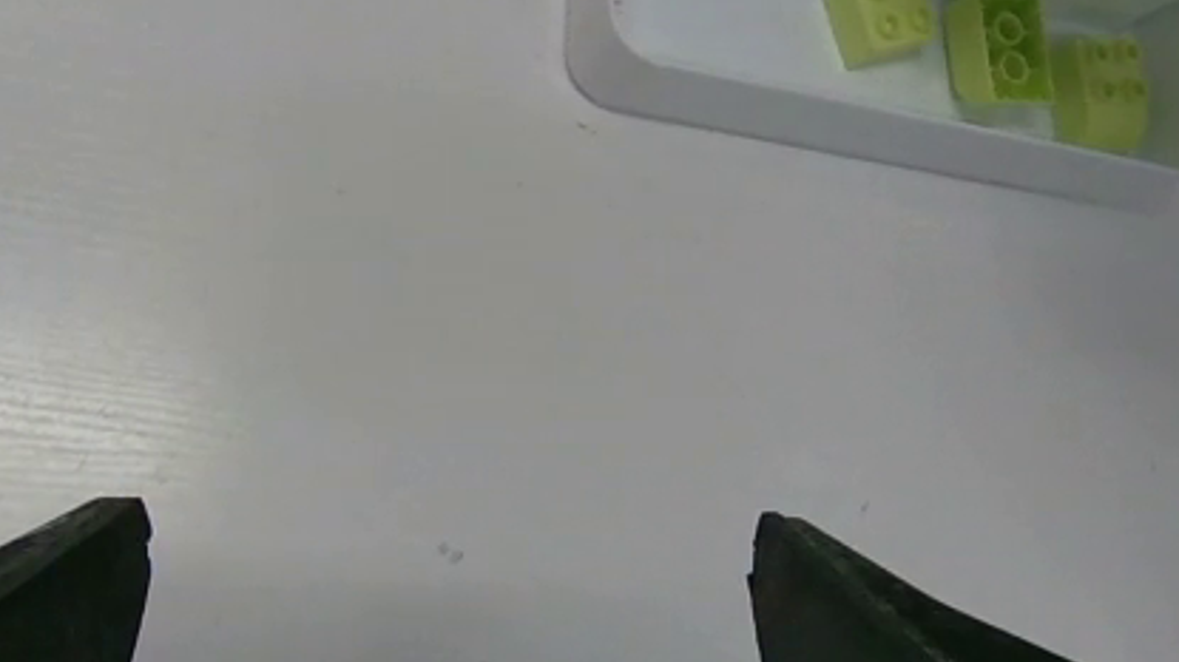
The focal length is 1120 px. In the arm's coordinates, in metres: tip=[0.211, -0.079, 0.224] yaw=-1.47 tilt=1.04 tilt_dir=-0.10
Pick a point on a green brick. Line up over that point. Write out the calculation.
Green brick: at (882, 15)
Where the gripper would land: (256, 543)
Gap right in the image ≈ 0.224 m
Gap up in the image ≈ 0.199 m
Image right, in the arm's axes = (cos(yaw), sin(yaw)) = (cos(-1.47), sin(-1.47)) = (0.101, -0.995)
Image up, in the arm's axes = (-sin(yaw), cos(yaw)) = (0.995, 0.101)
Move = gap right * image right + gap up * image up = 0.224 * (0.101, -0.995) + 0.199 * (0.995, 0.101) = (0.221, -0.203) m
Target = tip + move = (0.211, -0.079) + (0.221, -0.203) = (0.432, -0.282) m
Length of the move = sqrt(0.221^2 + (-0.203)^2) = 0.300 m
Lined up before moving (within 0.02 m)? 0.300 >= 0.02, so no
